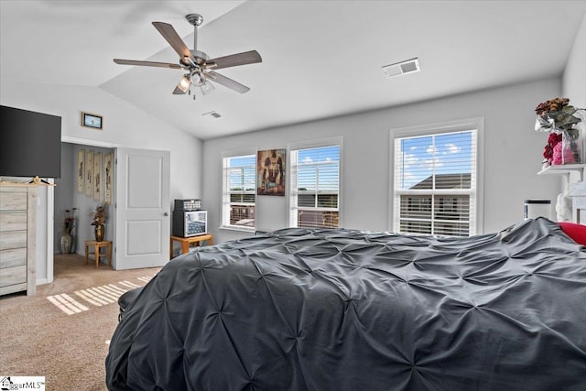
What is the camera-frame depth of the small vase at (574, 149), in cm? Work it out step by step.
Edge pixels: (573, 129), (573, 164)
Actual size across the view: about 22.7 cm
Apparent size = 164 - 129 = 35 px
Focal length: about 320 px
Distance = focal length * actual size / apparent size = 320 * 22.7 / 35 = 207.5 cm
